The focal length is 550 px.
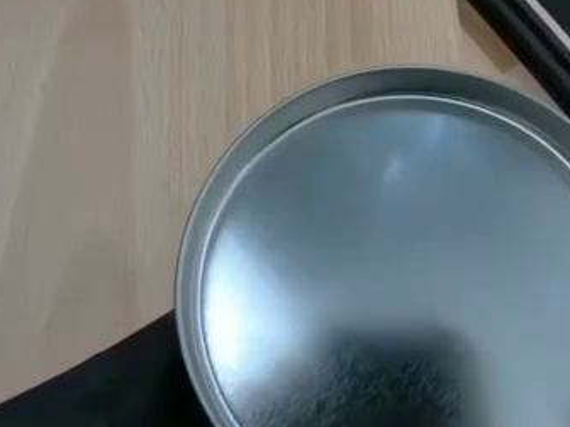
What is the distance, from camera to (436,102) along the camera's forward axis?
86 mm

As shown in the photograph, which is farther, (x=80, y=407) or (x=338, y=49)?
(x=338, y=49)

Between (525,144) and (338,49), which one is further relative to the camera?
(338,49)

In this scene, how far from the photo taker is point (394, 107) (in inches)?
3.43

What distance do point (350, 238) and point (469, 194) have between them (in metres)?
0.019

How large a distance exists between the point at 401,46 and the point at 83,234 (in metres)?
0.124

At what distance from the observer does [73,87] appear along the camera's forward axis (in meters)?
0.190

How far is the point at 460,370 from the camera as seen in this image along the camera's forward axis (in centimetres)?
7.3

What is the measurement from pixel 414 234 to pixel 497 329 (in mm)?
18

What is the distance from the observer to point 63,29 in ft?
0.636

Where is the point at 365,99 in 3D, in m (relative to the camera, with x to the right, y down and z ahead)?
(0.013, -0.018, 0.088)

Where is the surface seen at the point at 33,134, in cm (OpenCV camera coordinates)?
(-8.0, -2.5, 18.7)

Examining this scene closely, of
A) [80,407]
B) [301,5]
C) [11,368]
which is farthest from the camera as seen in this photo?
[301,5]

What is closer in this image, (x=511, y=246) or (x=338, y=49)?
(x=511, y=246)

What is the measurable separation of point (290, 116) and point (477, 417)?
0.169 ft

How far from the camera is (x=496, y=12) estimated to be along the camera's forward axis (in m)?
0.340

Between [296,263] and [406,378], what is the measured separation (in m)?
0.022

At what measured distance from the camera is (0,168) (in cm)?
18.5

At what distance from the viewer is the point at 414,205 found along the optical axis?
0.268 feet

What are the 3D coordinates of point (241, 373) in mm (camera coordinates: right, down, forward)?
(-5, 21, 76)

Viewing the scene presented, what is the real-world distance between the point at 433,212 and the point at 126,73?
0.141 meters

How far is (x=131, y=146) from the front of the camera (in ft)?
0.612

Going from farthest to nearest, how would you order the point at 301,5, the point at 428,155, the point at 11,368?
the point at 301,5
the point at 11,368
the point at 428,155
